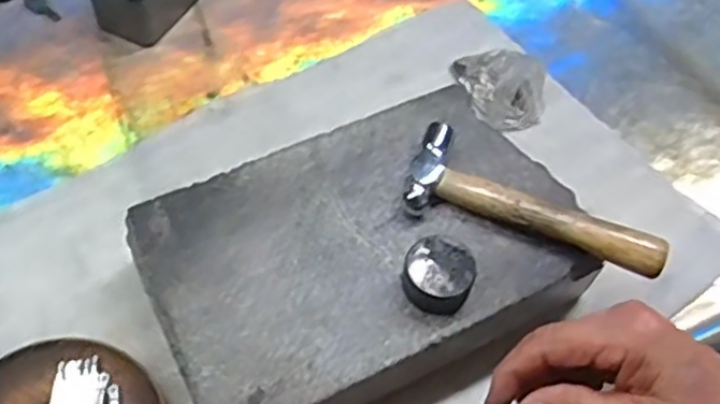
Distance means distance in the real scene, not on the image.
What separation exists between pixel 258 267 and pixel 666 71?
0.378m

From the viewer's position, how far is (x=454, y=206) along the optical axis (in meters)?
0.431

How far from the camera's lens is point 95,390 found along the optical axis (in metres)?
0.407

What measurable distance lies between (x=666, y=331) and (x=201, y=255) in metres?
0.240

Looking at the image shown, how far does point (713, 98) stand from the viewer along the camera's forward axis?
1.913ft

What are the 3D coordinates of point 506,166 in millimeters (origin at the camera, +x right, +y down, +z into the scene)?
(91, -22, 454)

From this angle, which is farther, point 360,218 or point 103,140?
point 103,140

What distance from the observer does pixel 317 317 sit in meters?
0.389

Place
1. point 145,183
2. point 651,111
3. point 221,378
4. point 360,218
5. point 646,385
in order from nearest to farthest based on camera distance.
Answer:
point 646,385 → point 221,378 → point 360,218 → point 145,183 → point 651,111

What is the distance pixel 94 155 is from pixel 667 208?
0.401 meters

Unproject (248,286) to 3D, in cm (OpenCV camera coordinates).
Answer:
(-6.1, 4.6, 39.8)

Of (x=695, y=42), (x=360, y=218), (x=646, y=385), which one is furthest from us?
(x=695, y=42)

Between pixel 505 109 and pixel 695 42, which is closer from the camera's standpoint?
pixel 505 109

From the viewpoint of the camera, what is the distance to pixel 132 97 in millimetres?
540

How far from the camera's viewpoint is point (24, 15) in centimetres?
57.9

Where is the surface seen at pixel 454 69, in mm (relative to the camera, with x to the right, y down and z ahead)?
(74, -104, 572)

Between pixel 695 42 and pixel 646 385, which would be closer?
pixel 646 385

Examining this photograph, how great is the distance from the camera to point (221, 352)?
14.79 inches

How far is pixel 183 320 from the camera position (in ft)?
1.263

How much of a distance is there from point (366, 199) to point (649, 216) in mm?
210

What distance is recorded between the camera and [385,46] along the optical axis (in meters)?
0.581

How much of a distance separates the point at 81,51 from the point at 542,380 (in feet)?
1.394

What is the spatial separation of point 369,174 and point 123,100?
0.212 metres
